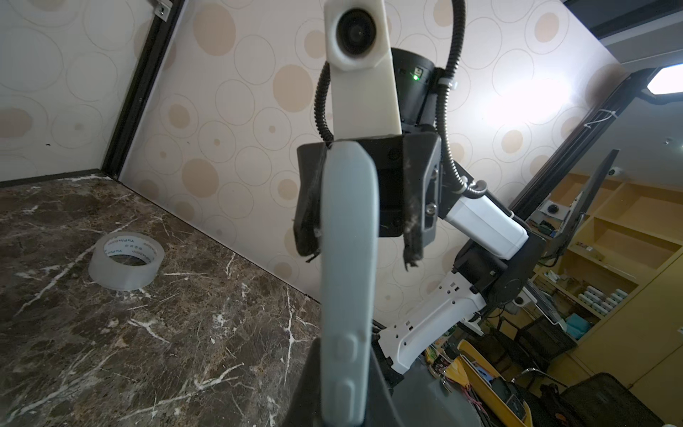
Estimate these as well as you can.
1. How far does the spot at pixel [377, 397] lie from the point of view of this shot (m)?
0.064 metres
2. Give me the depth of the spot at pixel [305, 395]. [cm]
6.5 centimetres
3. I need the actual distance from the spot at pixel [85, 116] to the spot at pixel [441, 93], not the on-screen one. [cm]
74.3 centimetres
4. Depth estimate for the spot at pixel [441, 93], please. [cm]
21.9 centimetres
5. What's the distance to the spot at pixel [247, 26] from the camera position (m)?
0.582 metres
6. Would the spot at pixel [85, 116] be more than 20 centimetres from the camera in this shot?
yes
